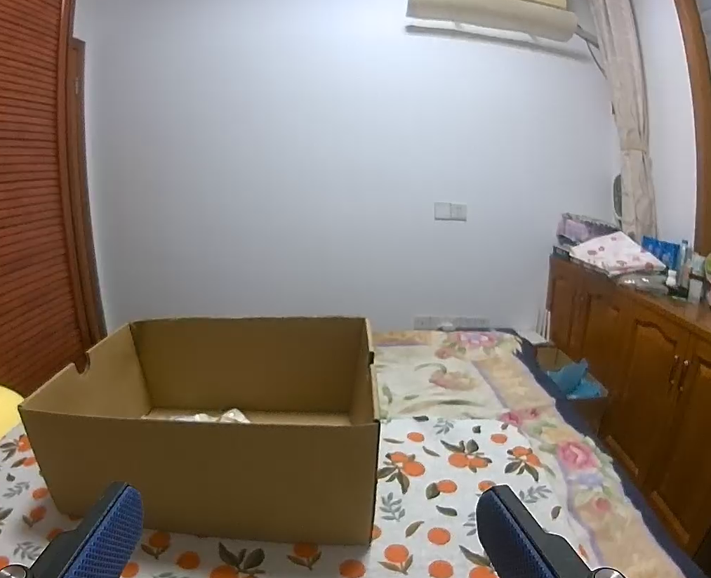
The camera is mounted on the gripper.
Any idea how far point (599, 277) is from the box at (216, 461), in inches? I'd say 73.9 in.
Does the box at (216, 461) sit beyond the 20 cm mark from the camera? yes
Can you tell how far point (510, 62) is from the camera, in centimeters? About 199.4 cm.
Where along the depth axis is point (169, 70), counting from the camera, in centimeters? 196.0 cm.
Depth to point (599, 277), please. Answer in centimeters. Roughly 171.7 cm from the viewpoint.
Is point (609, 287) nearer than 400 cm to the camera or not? yes
